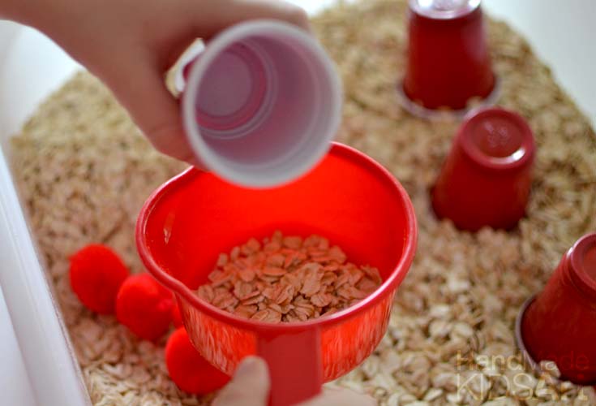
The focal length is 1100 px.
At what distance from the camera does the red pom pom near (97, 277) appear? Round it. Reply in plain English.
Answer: Estimated at 39 cm.
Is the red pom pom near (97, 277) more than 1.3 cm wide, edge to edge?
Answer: Yes.
